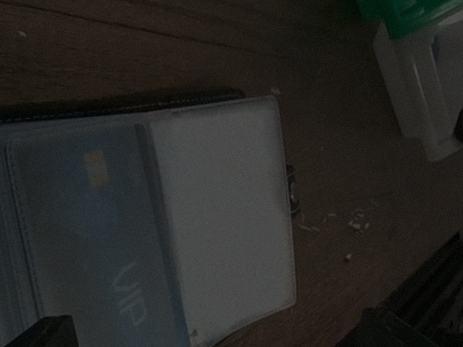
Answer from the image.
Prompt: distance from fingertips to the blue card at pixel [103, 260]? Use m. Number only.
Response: 0.067

